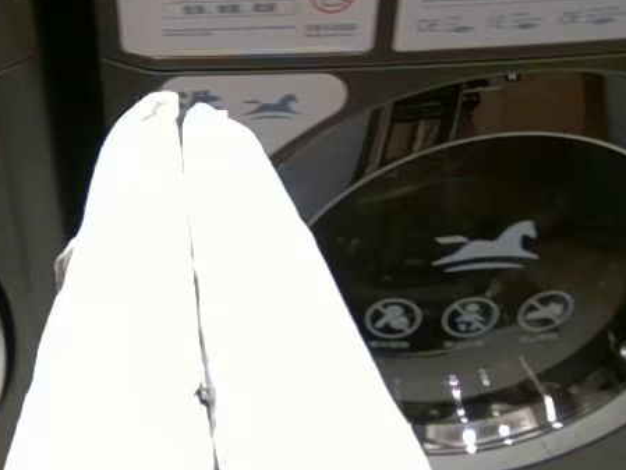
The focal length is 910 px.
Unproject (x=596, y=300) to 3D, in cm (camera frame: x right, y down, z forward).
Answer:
(26.6, 6.2, 98.8)

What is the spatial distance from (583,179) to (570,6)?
0.193 m

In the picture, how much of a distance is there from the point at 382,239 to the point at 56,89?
33.0cm

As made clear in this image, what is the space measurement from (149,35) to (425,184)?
11.42 inches

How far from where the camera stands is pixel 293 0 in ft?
2.255

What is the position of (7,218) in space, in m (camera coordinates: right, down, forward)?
(-0.277, -0.015, 0.807)

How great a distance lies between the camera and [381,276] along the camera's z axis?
0.924 m

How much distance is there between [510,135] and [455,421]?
387 millimetres

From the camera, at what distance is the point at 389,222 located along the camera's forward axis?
0.877 metres

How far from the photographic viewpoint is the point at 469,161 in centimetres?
84.0

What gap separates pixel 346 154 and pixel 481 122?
11.0cm

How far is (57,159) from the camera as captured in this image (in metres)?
0.804

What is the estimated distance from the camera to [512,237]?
0.914 metres

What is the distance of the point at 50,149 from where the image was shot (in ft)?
2.583

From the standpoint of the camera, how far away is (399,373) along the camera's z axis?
1018 millimetres

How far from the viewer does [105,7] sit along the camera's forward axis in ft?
2.260

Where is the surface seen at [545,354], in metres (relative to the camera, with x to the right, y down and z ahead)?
(0.230, 0.122, 1.035)
